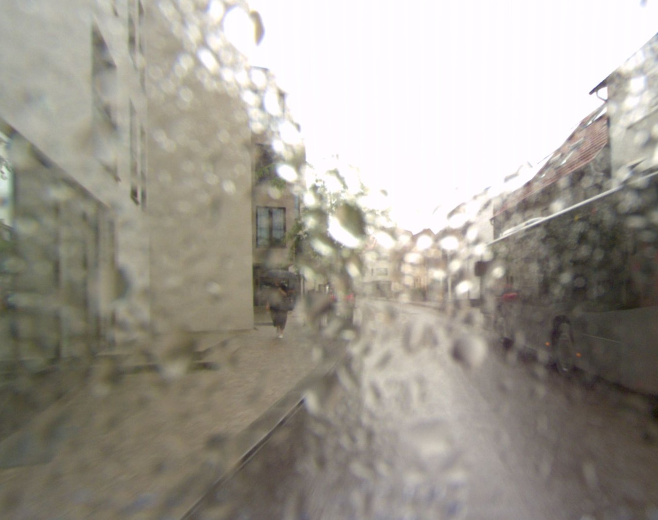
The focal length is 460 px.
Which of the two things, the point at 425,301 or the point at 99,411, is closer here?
the point at 99,411

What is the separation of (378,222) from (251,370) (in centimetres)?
1072

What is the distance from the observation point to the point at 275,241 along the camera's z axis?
27982mm

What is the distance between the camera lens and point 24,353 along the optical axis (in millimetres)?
11158

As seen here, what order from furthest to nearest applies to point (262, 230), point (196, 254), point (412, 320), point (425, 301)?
point (425, 301) → point (262, 230) → point (412, 320) → point (196, 254)

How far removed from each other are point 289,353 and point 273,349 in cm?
53

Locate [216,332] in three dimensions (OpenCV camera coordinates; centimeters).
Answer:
(-327, 231, 1534)

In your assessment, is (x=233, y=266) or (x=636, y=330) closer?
(x=636, y=330)

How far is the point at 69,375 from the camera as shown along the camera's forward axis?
818 cm

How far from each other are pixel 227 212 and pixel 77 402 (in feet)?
29.5

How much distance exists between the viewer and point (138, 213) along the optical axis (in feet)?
45.2

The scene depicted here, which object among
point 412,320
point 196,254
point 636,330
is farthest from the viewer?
point 412,320

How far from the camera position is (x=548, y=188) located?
62.0 feet

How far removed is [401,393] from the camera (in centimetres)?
727

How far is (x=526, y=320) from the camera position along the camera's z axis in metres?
8.85

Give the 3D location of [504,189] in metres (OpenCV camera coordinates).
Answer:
(13.86, -5.57, 34.60)

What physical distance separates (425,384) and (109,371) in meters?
5.50

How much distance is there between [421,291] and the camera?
5486 centimetres

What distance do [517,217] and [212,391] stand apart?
21074 millimetres

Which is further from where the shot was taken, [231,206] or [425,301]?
[425,301]

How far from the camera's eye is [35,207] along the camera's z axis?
48.4 ft

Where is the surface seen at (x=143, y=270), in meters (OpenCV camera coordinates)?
(-4.61, 0.34, 13.40)

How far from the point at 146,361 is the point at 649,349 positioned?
8125 mm
